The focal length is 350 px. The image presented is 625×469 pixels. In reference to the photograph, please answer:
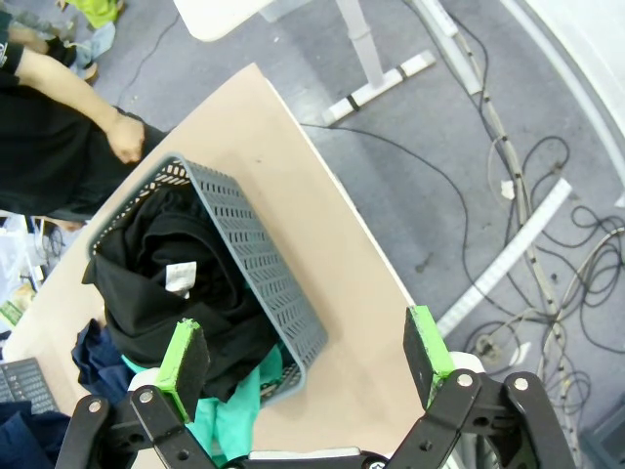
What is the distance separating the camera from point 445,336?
4.064 feet

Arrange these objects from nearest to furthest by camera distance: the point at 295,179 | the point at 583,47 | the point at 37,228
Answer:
1. the point at 295,179
2. the point at 583,47
3. the point at 37,228

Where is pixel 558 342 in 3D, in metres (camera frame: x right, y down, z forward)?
(0.942, 0.382, 1.095)

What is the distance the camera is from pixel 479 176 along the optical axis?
46.62 inches

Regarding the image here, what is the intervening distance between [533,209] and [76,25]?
3.061m

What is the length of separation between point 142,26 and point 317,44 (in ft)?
3.810

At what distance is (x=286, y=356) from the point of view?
1.452 ft

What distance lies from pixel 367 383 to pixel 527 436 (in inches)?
15.96

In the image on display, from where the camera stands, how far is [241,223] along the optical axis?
1.374ft

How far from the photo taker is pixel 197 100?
5.021 feet

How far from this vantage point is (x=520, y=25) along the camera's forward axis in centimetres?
108.2

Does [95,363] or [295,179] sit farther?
[95,363]

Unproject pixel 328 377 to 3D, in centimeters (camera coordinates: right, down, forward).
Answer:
(2.2, 18.5, 46.4)

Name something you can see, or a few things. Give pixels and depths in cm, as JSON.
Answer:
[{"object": "black garment", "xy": [167, 283], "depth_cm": 36.2}, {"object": "bottoms", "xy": [229, 425], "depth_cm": 34.1}]

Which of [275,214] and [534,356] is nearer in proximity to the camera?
[275,214]

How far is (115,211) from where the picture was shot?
0.417m

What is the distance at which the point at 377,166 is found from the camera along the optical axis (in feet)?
4.258

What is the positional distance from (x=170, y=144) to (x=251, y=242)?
0.837ft
